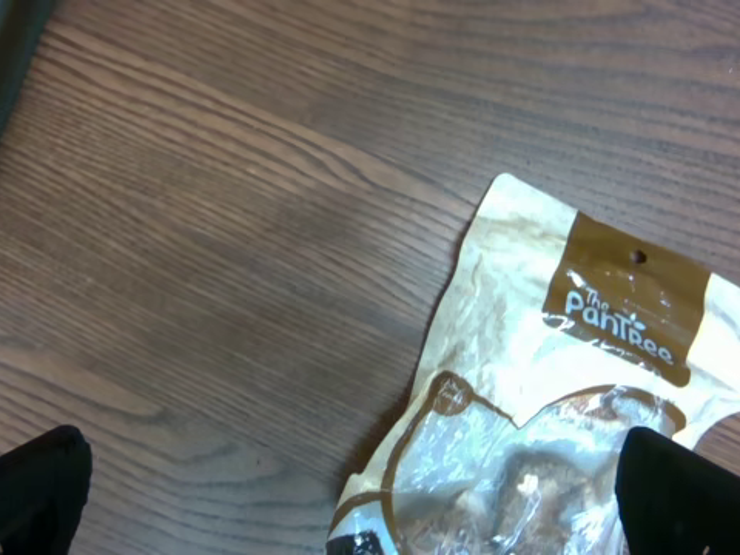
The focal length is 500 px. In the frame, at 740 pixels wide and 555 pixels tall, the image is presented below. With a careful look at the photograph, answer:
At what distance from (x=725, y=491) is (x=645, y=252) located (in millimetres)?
197

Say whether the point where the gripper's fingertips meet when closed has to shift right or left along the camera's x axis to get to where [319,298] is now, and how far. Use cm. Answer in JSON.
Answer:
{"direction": "left", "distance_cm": 2.0}

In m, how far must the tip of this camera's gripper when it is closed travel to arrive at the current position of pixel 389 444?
0.148

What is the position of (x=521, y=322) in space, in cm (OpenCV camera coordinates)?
(6.7, 2.0, 22.6)

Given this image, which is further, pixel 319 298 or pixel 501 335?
pixel 319 298

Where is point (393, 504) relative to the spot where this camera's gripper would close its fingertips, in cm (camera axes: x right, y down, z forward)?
(1.7, 7.3, 14.0)

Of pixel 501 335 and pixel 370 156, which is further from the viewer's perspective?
pixel 370 156

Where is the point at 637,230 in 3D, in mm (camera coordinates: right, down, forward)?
(132, -23, 253)

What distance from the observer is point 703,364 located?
9.04 inches

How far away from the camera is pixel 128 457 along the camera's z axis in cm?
25.3

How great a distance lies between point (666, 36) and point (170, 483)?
1.111ft

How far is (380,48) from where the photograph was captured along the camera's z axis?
256mm

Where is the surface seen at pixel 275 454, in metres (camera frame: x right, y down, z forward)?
(-0.049, 0.090, 0.252)

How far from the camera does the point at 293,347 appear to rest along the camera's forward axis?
25.3cm

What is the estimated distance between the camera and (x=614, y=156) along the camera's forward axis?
0.833ft

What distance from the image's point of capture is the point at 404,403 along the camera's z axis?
252 millimetres

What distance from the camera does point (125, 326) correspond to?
0.254m

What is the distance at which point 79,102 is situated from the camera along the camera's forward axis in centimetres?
25.6

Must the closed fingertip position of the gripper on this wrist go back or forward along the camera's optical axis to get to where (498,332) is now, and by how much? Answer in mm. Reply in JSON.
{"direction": "forward", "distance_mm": 133}

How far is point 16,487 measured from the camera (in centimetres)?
7.0

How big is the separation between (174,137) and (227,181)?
0.036 meters

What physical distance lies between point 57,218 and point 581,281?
264 millimetres

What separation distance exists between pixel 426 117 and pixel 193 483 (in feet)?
0.728

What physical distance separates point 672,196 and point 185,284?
249 millimetres
